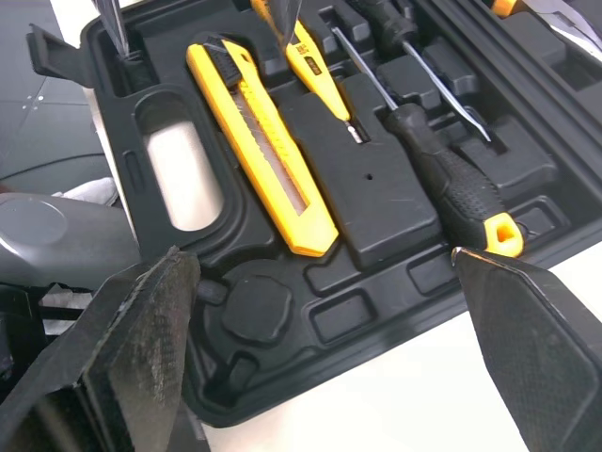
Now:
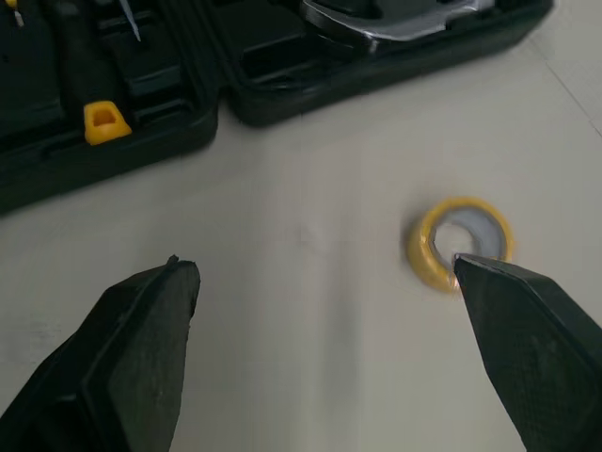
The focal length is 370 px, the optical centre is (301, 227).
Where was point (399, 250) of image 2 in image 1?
out of view
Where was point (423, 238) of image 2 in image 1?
out of view
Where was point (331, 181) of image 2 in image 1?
out of view
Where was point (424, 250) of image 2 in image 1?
out of view
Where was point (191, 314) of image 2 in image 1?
on the gripper
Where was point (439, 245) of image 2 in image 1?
out of view
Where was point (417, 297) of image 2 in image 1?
out of view
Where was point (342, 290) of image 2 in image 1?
out of view
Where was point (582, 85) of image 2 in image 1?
out of view
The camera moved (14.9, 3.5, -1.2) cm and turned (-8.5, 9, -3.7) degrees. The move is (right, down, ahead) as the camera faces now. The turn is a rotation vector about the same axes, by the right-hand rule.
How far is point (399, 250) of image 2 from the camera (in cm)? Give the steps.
Same point in image 1: out of view, so can't triangulate
Depth ≈ 18.8 cm
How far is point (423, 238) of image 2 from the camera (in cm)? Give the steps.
Same point in image 1: out of view, so can't triangulate
Depth ≈ 17.7 cm
